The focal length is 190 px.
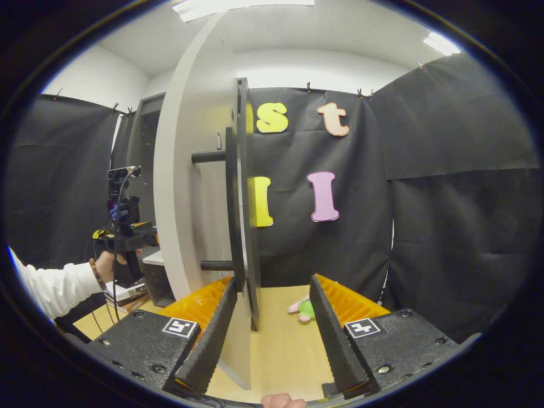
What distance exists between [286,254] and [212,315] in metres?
1.029

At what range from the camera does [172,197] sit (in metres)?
0.096

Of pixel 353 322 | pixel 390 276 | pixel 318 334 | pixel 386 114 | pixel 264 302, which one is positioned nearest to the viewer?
pixel 353 322

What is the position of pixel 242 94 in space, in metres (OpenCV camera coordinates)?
(-0.090, -0.384, 0.465)

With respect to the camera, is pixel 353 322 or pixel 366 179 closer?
pixel 353 322

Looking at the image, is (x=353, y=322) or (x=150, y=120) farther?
(x=150, y=120)

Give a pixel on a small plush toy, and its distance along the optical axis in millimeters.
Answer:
(303, 307), 634 millimeters

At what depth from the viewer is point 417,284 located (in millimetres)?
749

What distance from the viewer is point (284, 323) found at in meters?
0.587

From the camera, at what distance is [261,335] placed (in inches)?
20.36

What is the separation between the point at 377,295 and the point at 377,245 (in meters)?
0.519

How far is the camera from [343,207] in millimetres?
1037

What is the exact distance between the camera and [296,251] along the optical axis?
41.87 inches

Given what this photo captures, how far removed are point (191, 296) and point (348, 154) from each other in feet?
3.696

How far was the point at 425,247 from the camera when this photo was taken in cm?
73.8

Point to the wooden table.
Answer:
(288, 351)

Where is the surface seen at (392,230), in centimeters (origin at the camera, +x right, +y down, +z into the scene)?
(81.3, 20.1, 102.2)

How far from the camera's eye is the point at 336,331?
0.063 m

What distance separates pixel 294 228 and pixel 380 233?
22.92 inches
